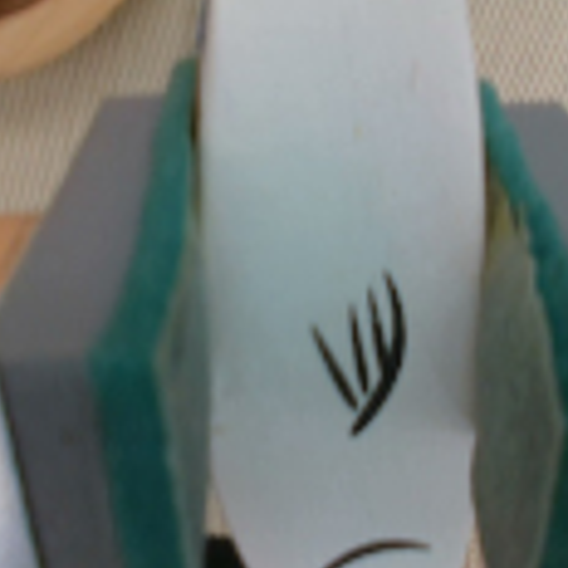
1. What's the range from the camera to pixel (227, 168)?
~72 mm
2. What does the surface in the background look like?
Beige, with a woven texture
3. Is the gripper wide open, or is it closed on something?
It is closed on a pale object with black markings.
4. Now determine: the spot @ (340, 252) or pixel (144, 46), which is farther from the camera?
Pixel (144, 46)
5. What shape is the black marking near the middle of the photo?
Several curved strokes, like a feather or eyelashes
